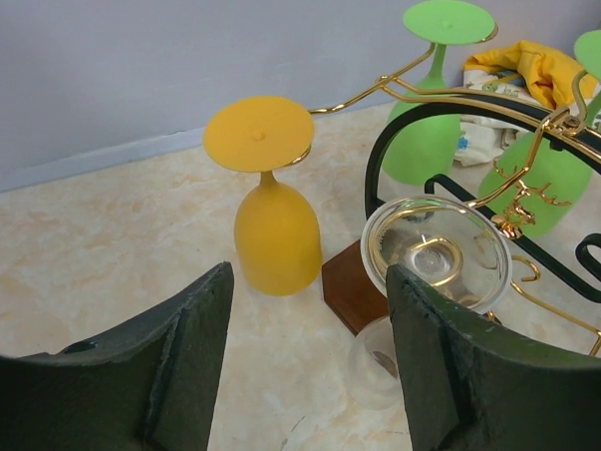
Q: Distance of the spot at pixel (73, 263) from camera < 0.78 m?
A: yes
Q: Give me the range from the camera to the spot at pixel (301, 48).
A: approx. 0.573 m
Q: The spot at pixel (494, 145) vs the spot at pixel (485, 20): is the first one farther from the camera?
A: yes
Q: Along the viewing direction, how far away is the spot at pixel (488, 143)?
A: approx. 0.566 m
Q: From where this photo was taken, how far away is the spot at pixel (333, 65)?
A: approx. 0.613 m
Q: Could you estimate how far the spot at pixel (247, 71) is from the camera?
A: approx. 0.576 m
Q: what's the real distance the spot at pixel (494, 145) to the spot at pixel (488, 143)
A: approx. 0.012 m
